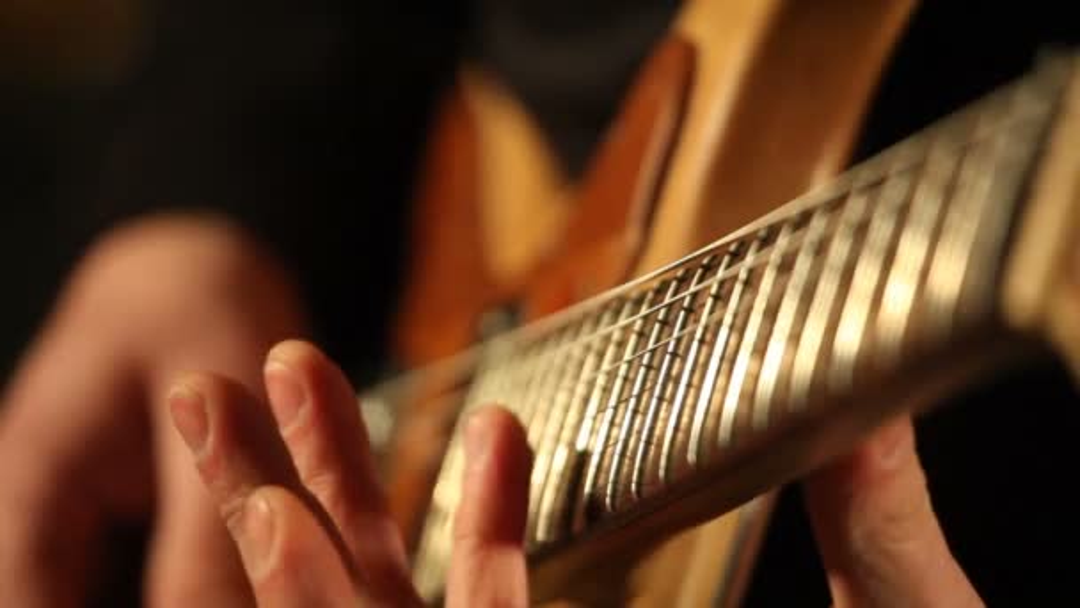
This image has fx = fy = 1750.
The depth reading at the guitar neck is 587 mm.
